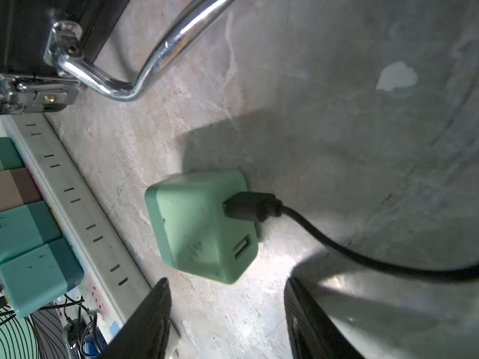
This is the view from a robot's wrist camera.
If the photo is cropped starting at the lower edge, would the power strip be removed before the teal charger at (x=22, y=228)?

Yes.

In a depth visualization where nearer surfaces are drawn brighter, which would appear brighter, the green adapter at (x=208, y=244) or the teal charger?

The green adapter.

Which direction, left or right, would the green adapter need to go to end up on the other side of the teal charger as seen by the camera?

Left.

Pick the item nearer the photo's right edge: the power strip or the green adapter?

The green adapter.

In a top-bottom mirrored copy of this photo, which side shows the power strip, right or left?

Left.

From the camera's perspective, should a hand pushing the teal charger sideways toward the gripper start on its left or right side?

Left.

